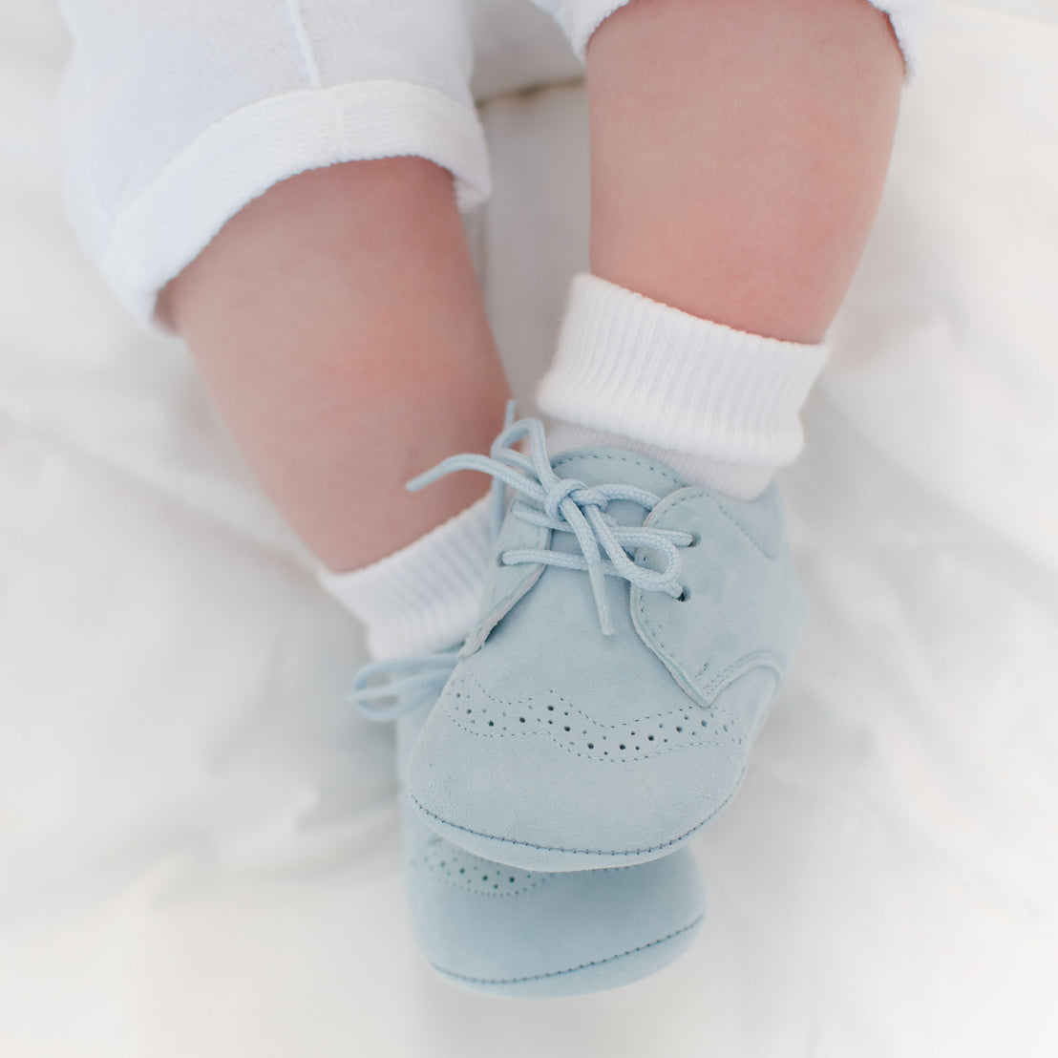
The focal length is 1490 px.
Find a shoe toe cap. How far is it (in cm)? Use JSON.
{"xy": [567, 780], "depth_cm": 26.0}
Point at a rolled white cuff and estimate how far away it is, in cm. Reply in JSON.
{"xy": [275, 159], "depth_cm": 28.7}
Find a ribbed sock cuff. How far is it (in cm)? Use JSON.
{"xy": [678, 379], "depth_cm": 28.0}
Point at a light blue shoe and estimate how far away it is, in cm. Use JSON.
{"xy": [605, 664], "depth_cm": 27.0}
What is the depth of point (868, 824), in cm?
32.6
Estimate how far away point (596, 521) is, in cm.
27.6
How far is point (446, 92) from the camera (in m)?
0.305
